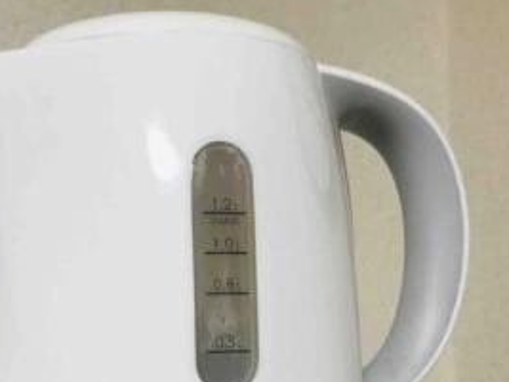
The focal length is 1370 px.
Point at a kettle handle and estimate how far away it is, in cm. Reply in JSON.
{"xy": [422, 230], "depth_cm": 55.9}
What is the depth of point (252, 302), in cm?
48.7
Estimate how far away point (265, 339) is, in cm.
48.5
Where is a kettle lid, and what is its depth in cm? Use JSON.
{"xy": [161, 27], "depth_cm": 48.2}
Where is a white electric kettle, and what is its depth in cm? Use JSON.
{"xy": [185, 306], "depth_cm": 47.8}
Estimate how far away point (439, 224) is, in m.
0.554
